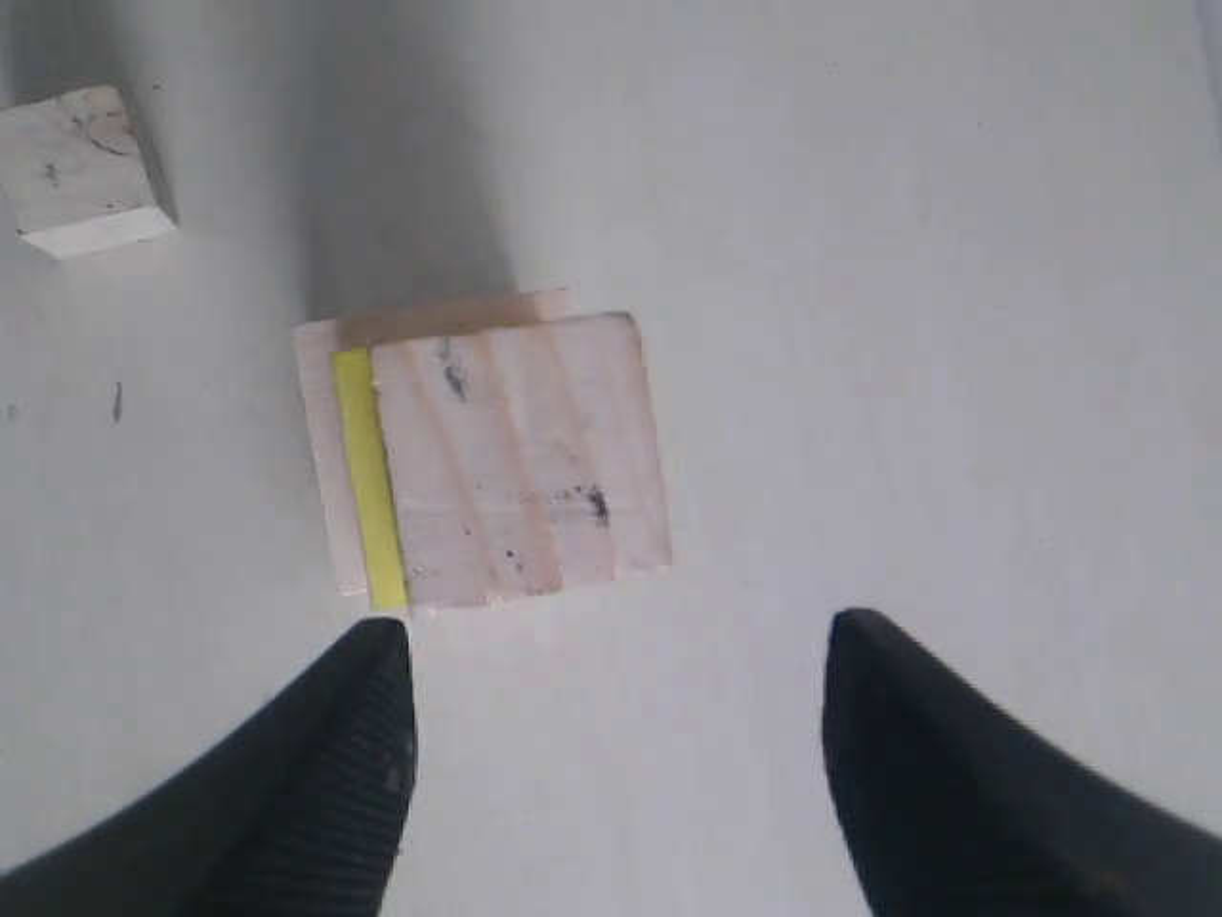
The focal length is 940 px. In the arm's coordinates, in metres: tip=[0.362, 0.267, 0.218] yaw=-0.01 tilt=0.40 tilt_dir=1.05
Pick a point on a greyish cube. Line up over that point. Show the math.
Greyish cube: pixel (520, 459)
Where the gripper would land: (549, 597)
Error right in the picture ≈ -0.005 m
Error up in the picture ≈ 0.026 m
Picture right, in the arm's axes = (cos(yaw), sin(yaw)) = (cos(-0.01), sin(-0.01)) = (1.000, -0.010)
Picture up, in the arm's axes = (-sin(yaw), cos(yaw)) = (0.010, 1.000)
Move = error right × picture right + error up × picture up = -0.005 × (1.000, -0.010) + 0.026 × (0.010, 1.000) = (-0.005, 0.026) m
New position = tip + move = (0.362, 0.267) + (-0.005, 0.026) = (0.357, 0.293) m
Distance to move = √((-0.005)² + 0.026²) = 0.026 m
Lined up already (within 0.02 m)? 0.026 ≥ 0.02, so no
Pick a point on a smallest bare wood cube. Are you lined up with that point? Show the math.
Smallest bare wood cube: pixel (79, 169)
Where the gripper would land: (549, 597)
Error right in the picture ≈ -0.129 m
Error up in the picture ≈ 0.111 m
Picture right, in the arm's axes = (cos(yaw), sin(yaw)) = (cos(-0.01), sin(-0.01)) = (1.000, -0.010)
Picture up, in the arm's axes = (-sin(yaw), cos(yaw)) = (0.010, 1.000)
Move = error right × picture right + error up × picture up = -0.129 × (1.000, -0.010) + 0.111 × (0.010, 1.000) = (-0.128, 0.112) m
New position = tip + move = (0.362, 0.267) + (-0.128, 0.112) = (0.234, 0.379) m
Distance to move = √((-0.128)² + 0.112²) = 0.170 m
Lined up (within 0.02 m)? 0.170 ≥ 0.02, so no
